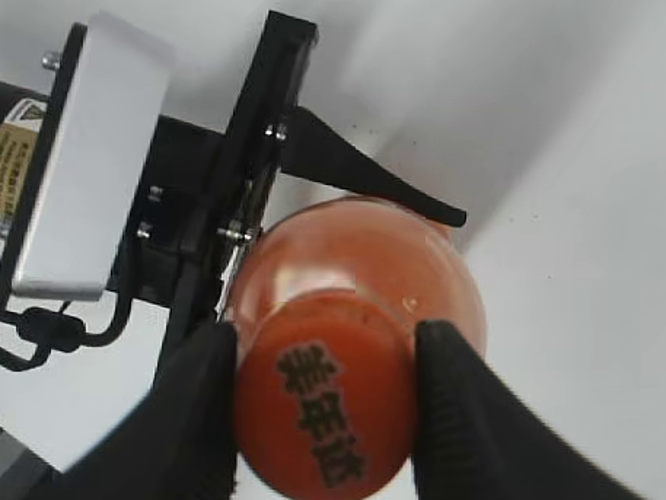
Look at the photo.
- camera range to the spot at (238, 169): 24.2cm
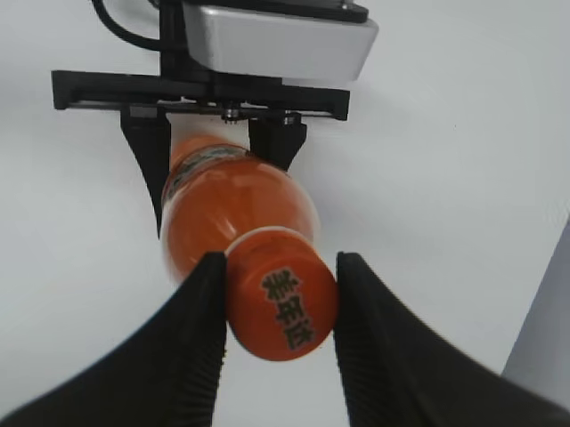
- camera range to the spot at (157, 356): 7.4cm
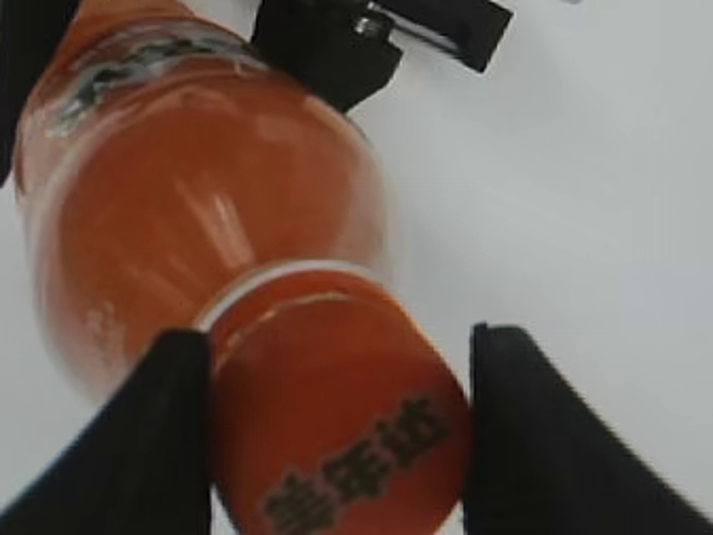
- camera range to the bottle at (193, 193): 14.4cm
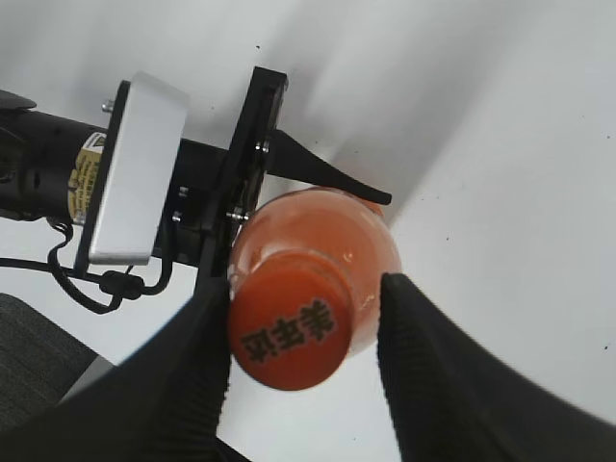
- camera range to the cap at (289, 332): 10.4cm
